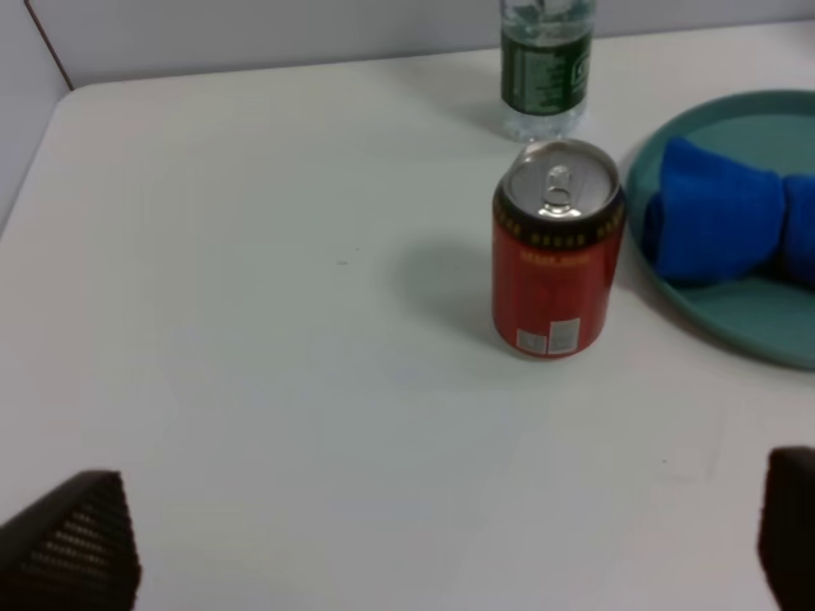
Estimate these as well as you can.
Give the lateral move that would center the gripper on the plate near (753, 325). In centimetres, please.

20.3 centimetres to the right

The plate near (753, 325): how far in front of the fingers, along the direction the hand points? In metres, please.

0.326 metres

